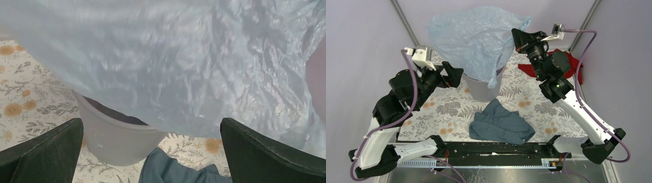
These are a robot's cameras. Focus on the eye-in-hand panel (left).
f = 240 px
Is the bin @ (116, 139) on the gripper's right or left side?
(A) right (B) left
Answer: (B)
would 7.3 cm of forward travel leave the gripper short of the bin @ (116, 139)
(A) Yes (B) No
Answer: (A)
